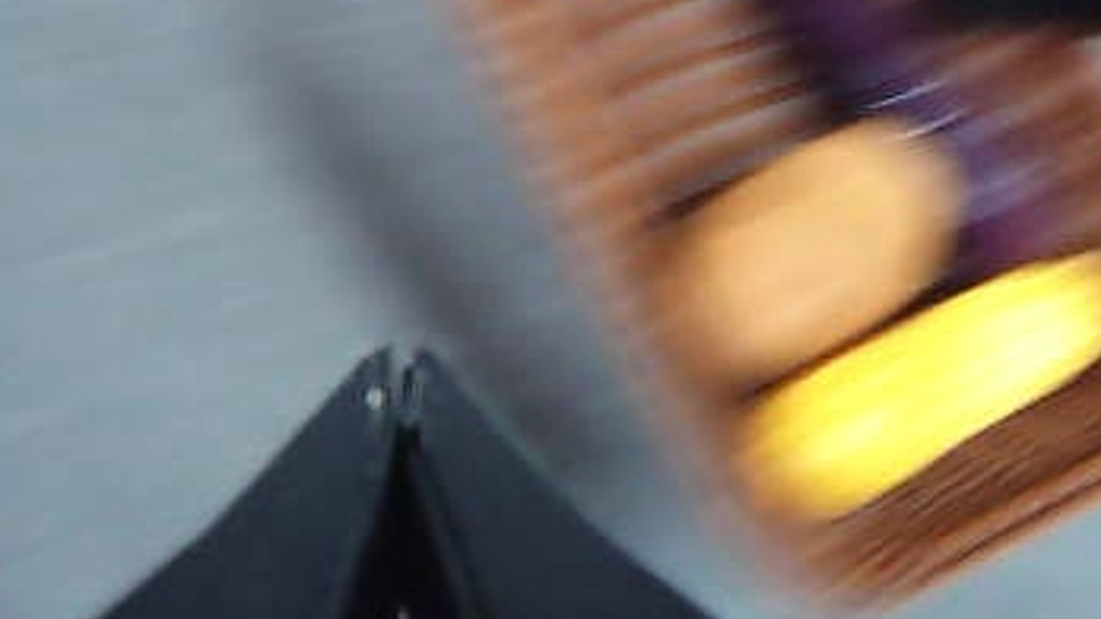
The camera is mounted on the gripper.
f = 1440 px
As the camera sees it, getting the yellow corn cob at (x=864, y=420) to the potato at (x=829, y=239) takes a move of 0.3 cm left, 4.8 cm up and 2.1 cm forward.
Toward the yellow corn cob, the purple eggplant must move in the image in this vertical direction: down.
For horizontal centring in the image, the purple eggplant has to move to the left.
